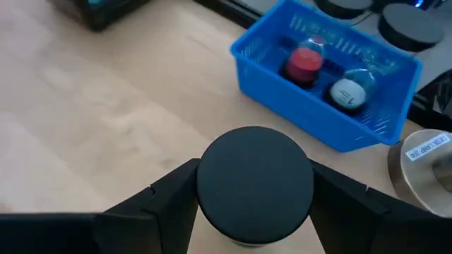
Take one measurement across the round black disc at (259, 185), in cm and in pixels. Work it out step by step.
Real span ≈ 4.3 cm
Opposite edges: (197, 185), (313, 185)
Span in the image = 313 - 197 = 116 px
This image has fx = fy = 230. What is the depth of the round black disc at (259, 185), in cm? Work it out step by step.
Distance from the camera = focal length · real span / span in the image = 230 · 4.3 / 116 = 8.5 cm
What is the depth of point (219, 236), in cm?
18.0
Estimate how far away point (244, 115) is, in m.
0.24
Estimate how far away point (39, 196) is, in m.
0.18
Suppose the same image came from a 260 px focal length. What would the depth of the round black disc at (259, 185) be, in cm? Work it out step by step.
Distance from the camera = focal length · real span / span in the image = 260 · 4.3 / 116 = 9.6 cm
